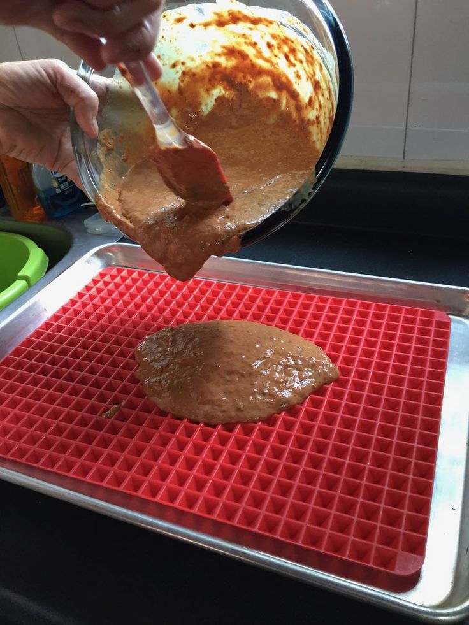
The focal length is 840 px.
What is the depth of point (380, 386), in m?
0.735
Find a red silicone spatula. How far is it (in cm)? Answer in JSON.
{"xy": [178, 148], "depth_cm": 64.5}
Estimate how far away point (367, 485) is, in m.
0.650
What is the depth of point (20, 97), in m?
0.811
